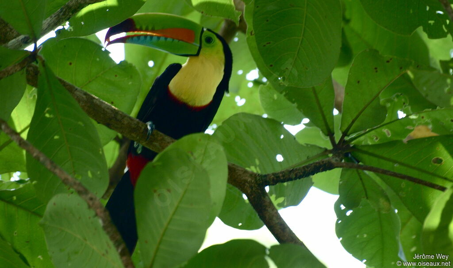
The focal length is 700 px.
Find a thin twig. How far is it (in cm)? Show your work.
Position in the image: (332, 166)
Opposite edges: (258, 175), (446, 189)
Span in pixels = √((446 − 258)² + (189 − 175)²) = 189 px
Real span ≈ 23.7 cm
Depth = focal length × real span ÷ span in pixels = 700 × 23.7 ÷ 189 = 87.8 cm
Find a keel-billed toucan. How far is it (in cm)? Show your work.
Position in the image: (170, 94)
Opposite edges: (129, 250), (192, 22)
Span in pixels = √((192 − 129)² + (250 − 22)²) = 237 px
Real span ≈ 40.1 cm
Depth = focal length × real span ÷ span in pixels = 700 × 40.1 ÷ 237 = 118.4 cm
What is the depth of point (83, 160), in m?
0.799
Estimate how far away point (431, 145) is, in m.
0.897
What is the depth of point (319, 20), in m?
0.856
